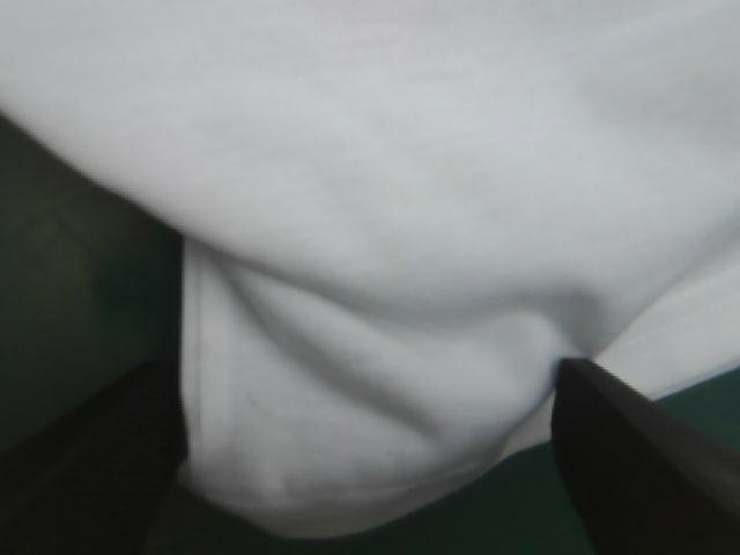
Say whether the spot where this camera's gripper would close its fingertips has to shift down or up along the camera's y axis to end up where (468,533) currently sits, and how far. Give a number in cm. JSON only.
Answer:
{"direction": "down", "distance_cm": 3.9}

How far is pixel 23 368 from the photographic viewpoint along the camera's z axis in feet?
0.396

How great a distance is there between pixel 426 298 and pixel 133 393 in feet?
0.176

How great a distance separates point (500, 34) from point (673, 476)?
0.266ft

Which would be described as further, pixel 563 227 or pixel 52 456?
pixel 563 227

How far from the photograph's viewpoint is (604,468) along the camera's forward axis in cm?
9.8

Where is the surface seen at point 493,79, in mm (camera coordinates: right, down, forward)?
(25, -33, 111)

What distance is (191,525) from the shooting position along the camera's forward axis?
0.134 m

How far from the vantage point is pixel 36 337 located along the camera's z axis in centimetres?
11.9

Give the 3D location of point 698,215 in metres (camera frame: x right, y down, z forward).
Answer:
(0.067, -0.007, 0.116)

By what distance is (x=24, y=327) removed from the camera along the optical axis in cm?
11.8

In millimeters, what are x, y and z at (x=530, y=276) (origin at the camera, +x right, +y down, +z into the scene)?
(31, 5, 108)

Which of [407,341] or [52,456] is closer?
[52,456]

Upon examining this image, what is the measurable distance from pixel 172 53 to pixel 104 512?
2.96 inches

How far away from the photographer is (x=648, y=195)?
4.49 inches

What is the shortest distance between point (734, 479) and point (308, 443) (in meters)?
0.072

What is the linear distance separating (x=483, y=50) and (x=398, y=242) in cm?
4.2

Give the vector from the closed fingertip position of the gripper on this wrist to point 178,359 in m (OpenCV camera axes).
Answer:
(-0.041, -0.008, 0.001)

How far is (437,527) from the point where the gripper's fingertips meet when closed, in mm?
45

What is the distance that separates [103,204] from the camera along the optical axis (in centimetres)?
11.3

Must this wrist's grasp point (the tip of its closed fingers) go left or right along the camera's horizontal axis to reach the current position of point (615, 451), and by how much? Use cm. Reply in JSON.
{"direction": "right", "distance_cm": 3.9}

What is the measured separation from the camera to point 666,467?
0.261ft

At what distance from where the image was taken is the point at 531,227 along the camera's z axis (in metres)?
0.108

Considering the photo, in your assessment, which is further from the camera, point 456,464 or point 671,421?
point 456,464
